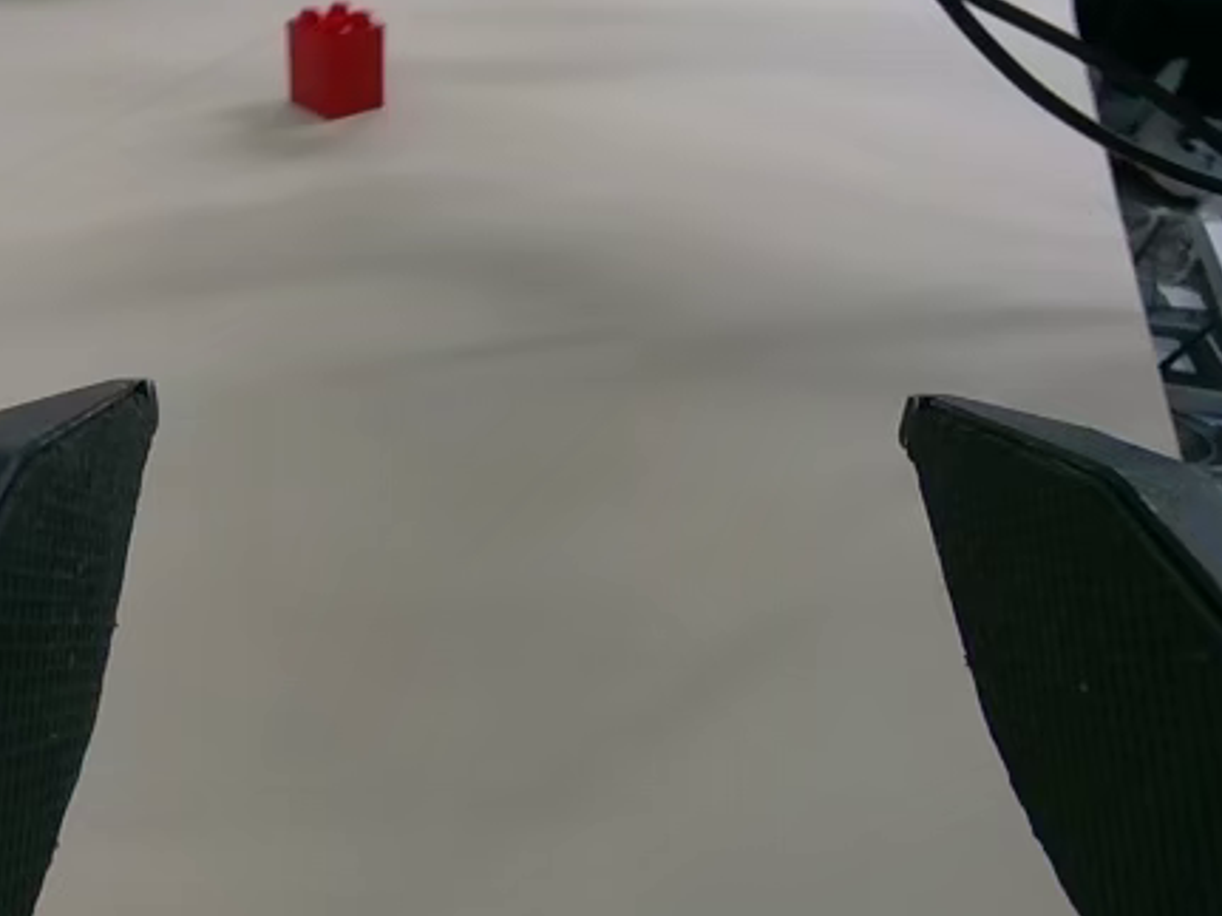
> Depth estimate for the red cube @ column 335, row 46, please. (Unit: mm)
Close to 475 mm.
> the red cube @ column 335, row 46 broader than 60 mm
no
